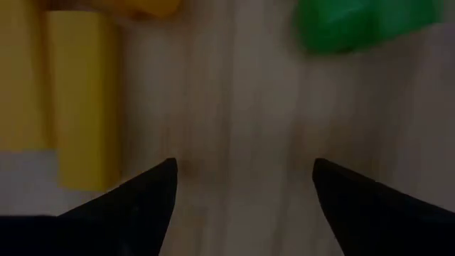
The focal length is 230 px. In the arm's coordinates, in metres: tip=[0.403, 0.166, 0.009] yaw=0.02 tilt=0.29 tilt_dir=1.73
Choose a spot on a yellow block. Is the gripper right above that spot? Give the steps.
Yellow block: pixel (82, 32)
Where the gripper would land: (249, 167)
Gap right in the image ~ -0.067 m
Gap up in the image ~ 0.059 m
Image right, in the arm's axes = (cos(yaw), sin(yaw)) = (cos(0.02), sin(0.02)) = (1.000, 0.020)
Image up, in the arm's axes = (-sin(yaw), cos(yaw)) = (-0.020, 1.000)
Move = gap right * image right + gap up * image up = -0.067 * (1.000, 0.020) + 0.059 * (-0.020, 1.000) = (-0.068, 0.058) m
New position = tip + move = (0.403, 0.166) + (-0.068, 0.058) = (0.335, 0.224) m
Distance to move = sqrt((-0.068)**2 + 0.058**2) = 0.089 m
Lined up (within 0.02 m)? 0.089 >= 0.02, so no
